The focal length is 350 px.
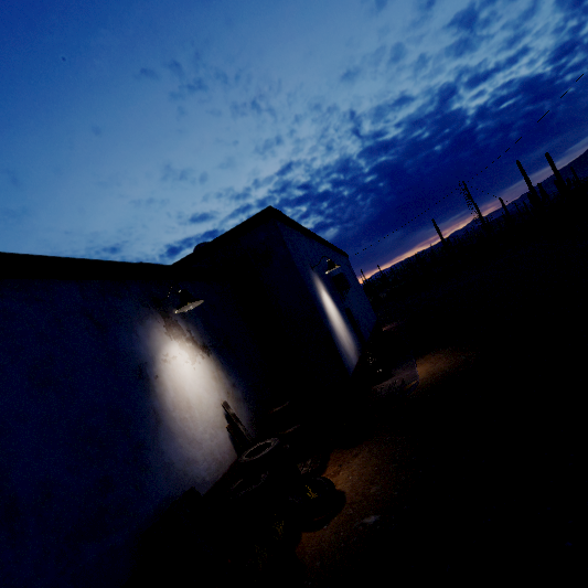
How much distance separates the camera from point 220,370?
6266 millimetres

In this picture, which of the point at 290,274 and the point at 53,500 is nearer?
the point at 53,500

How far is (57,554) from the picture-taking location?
2.81 metres

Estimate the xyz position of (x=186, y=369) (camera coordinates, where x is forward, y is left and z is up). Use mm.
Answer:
(5451, 1675, -1181)

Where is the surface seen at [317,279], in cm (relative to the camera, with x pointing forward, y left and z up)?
(955, -61, 36)

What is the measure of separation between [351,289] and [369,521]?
12223mm

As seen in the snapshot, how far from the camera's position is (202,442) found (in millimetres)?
4965

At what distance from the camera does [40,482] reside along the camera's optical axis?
9.70ft

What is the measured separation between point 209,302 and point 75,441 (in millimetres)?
3905

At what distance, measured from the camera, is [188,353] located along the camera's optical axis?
18.6ft

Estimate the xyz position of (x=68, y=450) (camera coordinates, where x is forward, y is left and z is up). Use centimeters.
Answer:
(330, 215, -150)

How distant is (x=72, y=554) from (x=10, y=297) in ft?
8.07

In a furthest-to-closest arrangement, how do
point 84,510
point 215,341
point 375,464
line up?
point 215,341, point 375,464, point 84,510

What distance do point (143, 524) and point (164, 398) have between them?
1528mm

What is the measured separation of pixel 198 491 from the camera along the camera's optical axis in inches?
162

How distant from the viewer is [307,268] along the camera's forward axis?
9032 millimetres

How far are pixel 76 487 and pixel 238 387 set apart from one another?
3.50m

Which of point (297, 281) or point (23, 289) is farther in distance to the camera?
point (297, 281)

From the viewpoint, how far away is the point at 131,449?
3.90 meters

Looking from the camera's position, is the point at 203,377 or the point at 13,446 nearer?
the point at 13,446

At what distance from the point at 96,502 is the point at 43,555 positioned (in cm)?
58

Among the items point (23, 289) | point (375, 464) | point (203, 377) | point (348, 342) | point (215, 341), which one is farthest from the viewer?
point (348, 342)

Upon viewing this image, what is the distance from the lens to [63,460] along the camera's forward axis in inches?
126
